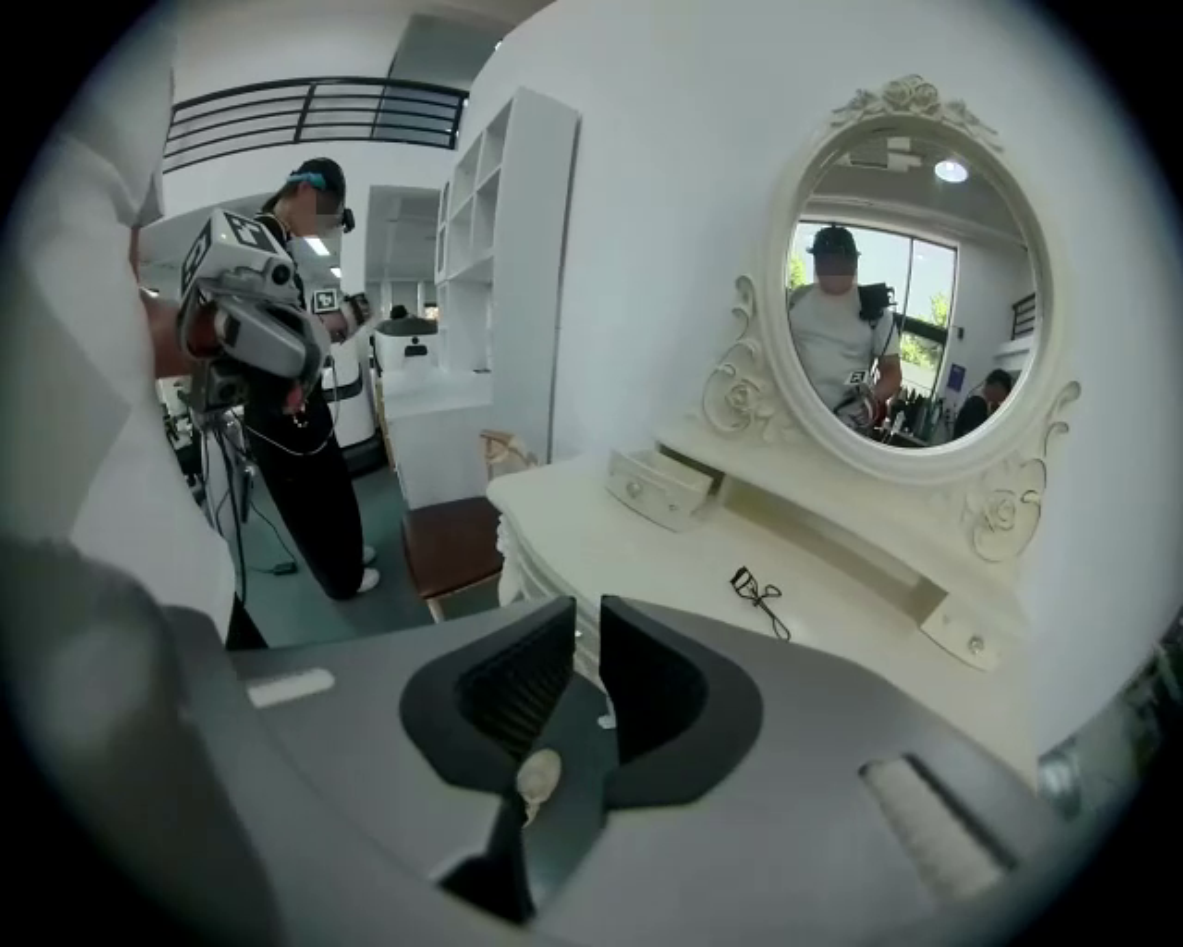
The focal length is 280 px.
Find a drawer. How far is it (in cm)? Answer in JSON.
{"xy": [660, 483], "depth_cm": 44.8}
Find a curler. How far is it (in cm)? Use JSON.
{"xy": [758, 598], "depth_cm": 32.8}
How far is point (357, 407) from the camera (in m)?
1.754
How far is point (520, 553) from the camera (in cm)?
43.5
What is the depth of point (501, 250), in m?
0.792
